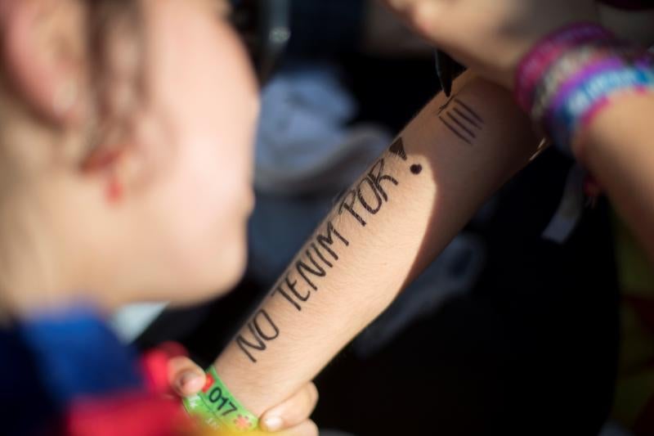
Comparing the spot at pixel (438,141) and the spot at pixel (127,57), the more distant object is the spot at pixel (438,141).
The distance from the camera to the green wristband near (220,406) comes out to 876 millimetres.
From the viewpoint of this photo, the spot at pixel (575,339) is 1018 millimetres away.
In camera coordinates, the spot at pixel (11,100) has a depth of 675 millimetres.
